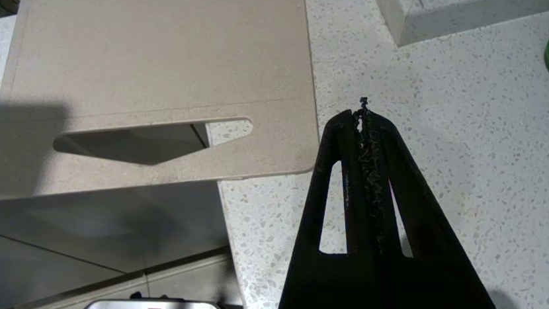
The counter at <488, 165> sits 30.8 centimeters from the camera.
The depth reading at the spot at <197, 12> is 36.8 centimeters.
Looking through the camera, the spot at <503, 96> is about 32.8 centimeters away.
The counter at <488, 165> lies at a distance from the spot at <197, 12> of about 26.8 centimeters.
